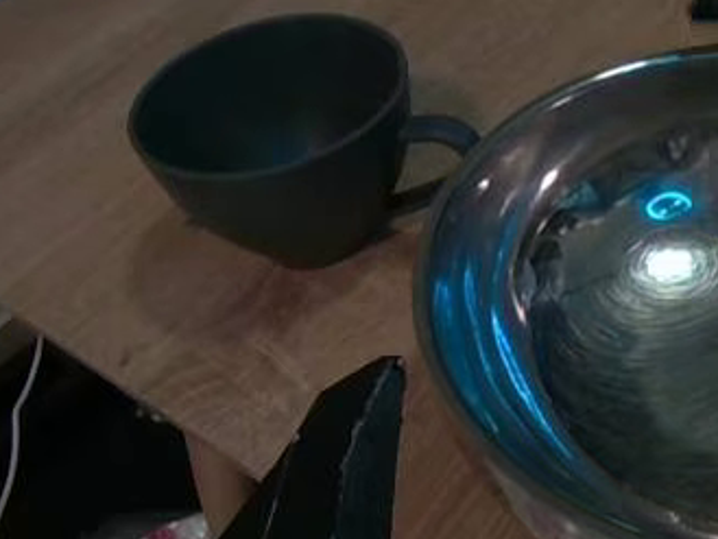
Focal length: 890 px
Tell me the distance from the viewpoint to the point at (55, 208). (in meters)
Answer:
0.389
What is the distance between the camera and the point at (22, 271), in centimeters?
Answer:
36.4
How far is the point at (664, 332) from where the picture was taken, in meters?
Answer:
0.235
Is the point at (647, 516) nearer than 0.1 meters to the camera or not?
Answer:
No.
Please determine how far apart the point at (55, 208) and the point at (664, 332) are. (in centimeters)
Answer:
26.2
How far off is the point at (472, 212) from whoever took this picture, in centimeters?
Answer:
23.4
